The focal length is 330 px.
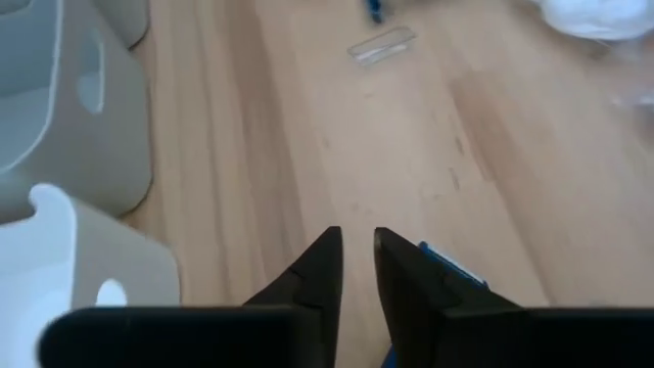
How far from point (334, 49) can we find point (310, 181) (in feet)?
0.331

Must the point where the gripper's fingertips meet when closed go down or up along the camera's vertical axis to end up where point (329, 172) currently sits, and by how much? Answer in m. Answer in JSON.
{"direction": "up", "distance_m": 0.028}

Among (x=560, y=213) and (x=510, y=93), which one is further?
(x=510, y=93)

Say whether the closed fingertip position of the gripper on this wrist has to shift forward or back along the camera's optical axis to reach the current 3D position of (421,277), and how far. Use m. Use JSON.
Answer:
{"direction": "back", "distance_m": 0.040}

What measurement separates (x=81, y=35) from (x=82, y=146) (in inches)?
2.51

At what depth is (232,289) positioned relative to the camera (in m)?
0.185

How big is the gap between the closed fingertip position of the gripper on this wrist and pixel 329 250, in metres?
0.026

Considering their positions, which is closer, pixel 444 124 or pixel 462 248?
pixel 462 248

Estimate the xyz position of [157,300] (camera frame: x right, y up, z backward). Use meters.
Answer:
(-0.085, -0.056, -0.162)

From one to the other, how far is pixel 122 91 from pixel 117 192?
2.51 inches

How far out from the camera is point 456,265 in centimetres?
17.3

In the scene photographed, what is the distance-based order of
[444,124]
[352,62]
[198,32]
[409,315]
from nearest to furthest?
[409,315]
[444,124]
[352,62]
[198,32]

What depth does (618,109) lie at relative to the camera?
192mm

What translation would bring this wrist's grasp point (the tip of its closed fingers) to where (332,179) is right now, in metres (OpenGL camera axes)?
(-0.008, 0.024, -0.090)

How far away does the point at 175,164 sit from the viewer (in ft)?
0.716

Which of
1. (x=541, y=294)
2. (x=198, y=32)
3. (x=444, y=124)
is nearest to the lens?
(x=541, y=294)

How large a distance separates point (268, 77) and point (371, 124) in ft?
0.272

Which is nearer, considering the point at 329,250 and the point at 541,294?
the point at 329,250

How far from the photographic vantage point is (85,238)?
12.3 cm

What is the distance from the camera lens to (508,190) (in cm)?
18.4

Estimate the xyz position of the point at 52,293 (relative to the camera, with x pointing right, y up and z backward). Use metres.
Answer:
(-0.164, -0.063, -0.193)

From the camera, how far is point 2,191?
140 millimetres

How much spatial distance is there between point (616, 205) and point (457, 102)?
4.00 inches

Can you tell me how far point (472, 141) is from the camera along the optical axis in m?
0.197

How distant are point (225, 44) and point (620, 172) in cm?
26.8

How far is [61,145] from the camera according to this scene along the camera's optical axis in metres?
0.144

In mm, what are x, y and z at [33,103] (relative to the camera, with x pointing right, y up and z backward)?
(-225, 63, -248)
